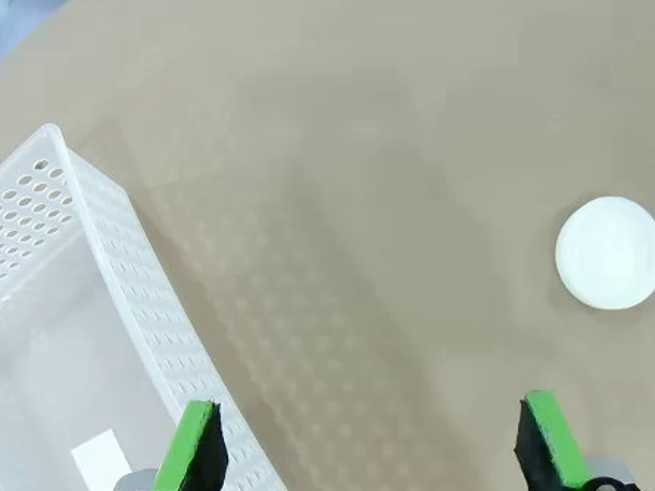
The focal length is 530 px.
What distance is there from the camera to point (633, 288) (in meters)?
0.223

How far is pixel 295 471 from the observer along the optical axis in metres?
0.247

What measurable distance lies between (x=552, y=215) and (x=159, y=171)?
0.682ft

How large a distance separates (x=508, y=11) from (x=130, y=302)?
9.52 inches

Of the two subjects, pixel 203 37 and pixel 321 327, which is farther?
pixel 203 37

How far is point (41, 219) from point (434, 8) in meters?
0.242

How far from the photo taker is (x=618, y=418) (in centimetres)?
22.1

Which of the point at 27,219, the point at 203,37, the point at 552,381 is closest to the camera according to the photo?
the point at 552,381

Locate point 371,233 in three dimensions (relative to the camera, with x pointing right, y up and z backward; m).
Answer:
(0.021, 0.006, -0.257)

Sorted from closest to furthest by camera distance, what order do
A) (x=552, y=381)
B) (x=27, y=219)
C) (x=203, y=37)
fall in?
(x=552, y=381)
(x=27, y=219)
(x=203, y=37)

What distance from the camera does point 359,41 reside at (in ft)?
0.902

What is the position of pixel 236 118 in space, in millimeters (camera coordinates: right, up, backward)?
(-50, 69, -281)

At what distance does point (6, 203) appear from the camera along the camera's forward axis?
23.2 centimetres

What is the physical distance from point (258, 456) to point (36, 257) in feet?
0.565

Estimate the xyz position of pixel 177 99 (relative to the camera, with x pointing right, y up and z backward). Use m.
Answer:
(-0.087, 0.083, -0.290)

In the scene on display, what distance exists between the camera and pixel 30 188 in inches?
9.25

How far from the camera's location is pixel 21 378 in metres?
0.282

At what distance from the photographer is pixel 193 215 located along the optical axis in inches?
10.87

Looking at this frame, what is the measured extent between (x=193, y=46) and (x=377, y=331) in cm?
19.4

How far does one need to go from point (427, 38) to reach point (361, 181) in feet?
0.287

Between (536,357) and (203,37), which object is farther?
(203,37)

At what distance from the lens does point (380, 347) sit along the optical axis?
0.815ft
